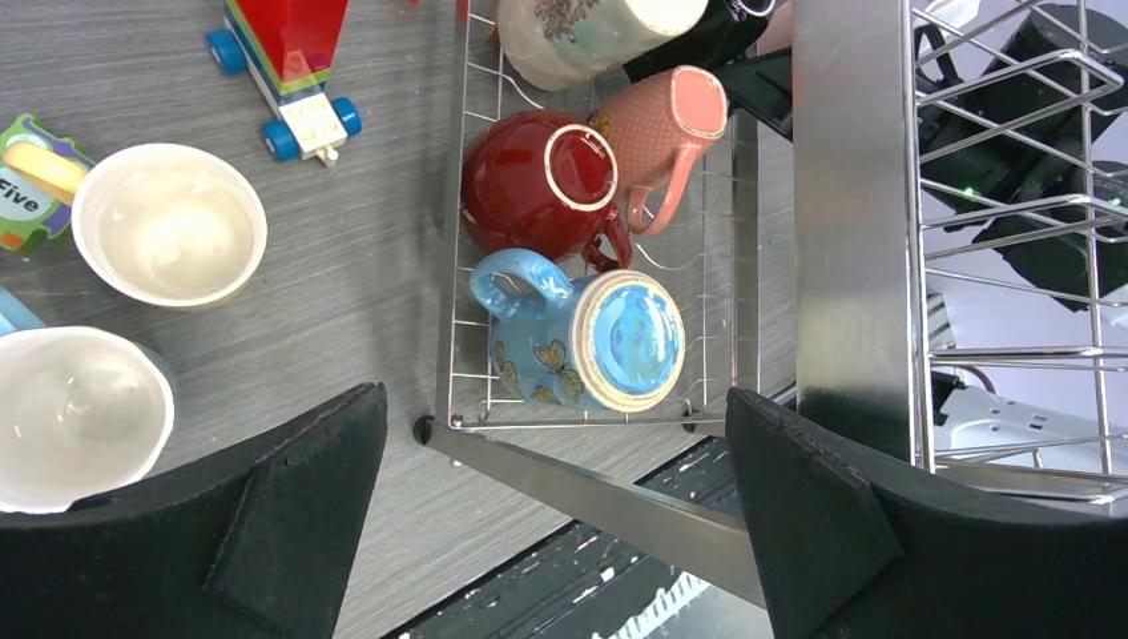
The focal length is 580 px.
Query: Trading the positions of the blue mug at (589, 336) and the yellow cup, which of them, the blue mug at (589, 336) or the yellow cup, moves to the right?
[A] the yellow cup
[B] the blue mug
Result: A
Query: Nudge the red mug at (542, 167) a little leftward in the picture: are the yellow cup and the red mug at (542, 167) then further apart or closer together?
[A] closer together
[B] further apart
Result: A
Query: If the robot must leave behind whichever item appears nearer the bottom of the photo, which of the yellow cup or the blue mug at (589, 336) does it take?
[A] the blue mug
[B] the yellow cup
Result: B
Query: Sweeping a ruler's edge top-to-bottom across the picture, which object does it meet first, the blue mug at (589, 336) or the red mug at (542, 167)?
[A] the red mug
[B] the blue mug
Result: A
